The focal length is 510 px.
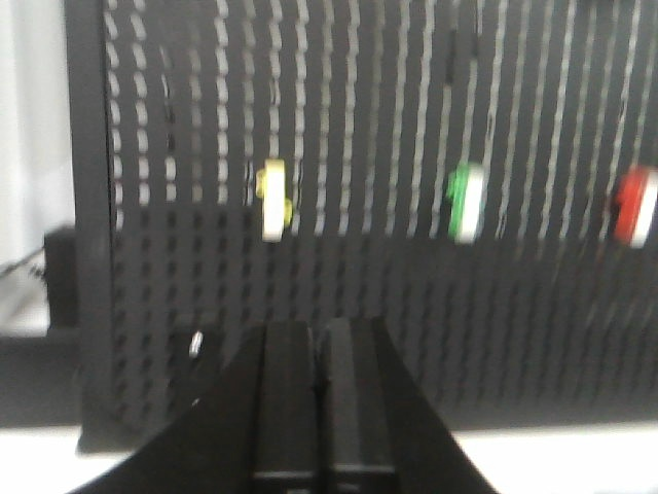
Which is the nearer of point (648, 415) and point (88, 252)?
point (88, 252)

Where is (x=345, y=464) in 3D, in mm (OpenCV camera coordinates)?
(4, 32, 69)

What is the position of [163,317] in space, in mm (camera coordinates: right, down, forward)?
(-99, 60, 333)

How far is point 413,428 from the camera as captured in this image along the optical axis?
0.246 ft

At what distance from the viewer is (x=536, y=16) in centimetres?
32.9

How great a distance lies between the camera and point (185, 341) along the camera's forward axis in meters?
0.336

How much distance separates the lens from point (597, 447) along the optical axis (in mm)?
392

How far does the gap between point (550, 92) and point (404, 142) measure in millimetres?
104

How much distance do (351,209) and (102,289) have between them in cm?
16.7

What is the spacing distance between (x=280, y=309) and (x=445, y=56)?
7.74 inches

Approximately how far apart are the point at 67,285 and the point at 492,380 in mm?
342

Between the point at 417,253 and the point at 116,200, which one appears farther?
the point at 417,253

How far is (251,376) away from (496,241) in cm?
29.7

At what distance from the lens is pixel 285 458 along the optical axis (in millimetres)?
72

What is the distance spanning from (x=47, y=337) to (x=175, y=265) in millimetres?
113

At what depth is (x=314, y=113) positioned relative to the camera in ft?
1.050

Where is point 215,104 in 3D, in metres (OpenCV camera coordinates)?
(-0.062, -0.074, 0.311)

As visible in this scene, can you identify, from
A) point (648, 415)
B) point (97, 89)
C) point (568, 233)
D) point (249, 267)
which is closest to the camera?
point (97, 89)

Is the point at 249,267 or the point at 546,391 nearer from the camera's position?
the point at 249,267

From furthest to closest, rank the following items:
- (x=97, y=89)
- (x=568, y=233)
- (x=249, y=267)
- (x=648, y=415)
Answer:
(x=648, y=415)
(x=568, y=233)
(x=249, y=267)
(x=97, y=89)

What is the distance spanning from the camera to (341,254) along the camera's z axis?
0.340m

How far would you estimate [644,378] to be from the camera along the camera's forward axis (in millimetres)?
394

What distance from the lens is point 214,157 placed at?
31.7cm
